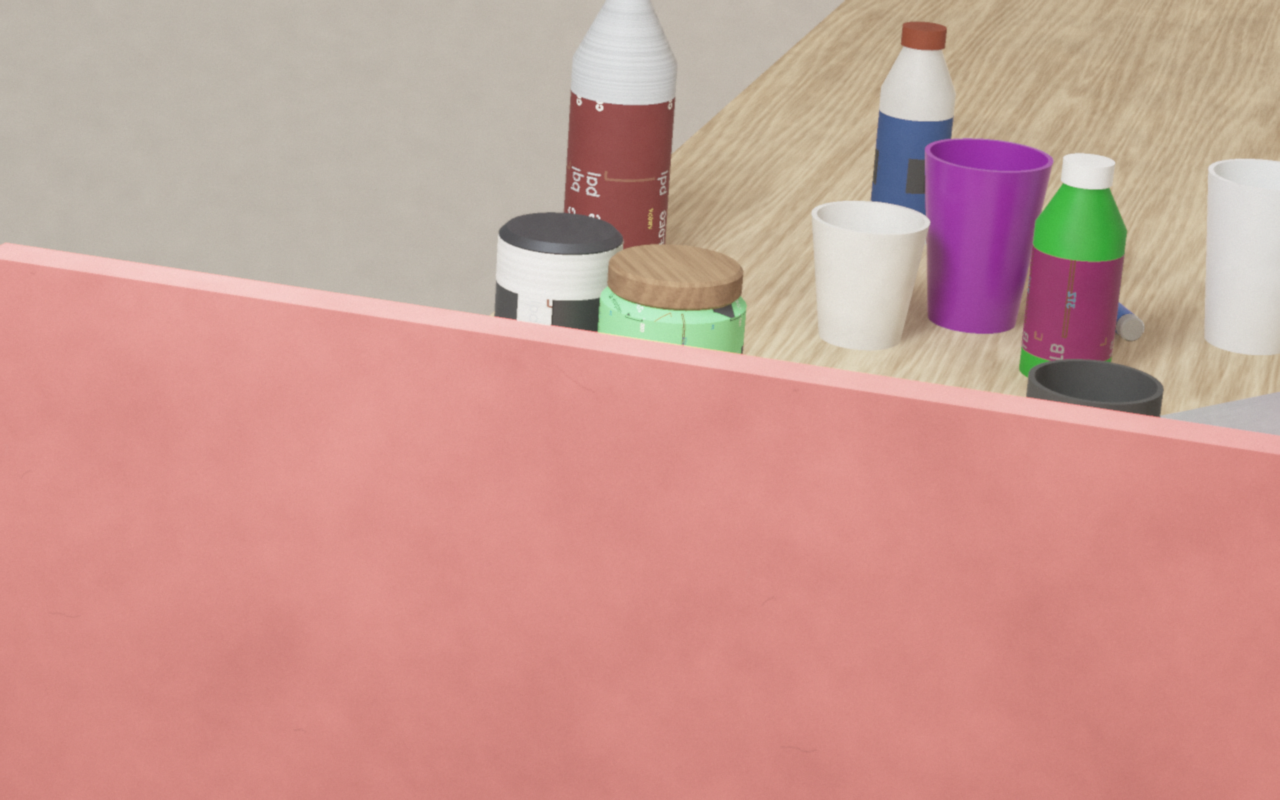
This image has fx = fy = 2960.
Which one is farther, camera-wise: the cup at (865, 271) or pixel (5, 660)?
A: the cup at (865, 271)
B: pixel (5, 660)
A
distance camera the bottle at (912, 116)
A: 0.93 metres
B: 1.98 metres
B
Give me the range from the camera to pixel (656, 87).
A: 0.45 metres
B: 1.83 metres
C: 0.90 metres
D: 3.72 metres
B
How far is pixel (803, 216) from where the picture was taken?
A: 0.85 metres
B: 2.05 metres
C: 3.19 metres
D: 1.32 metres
B
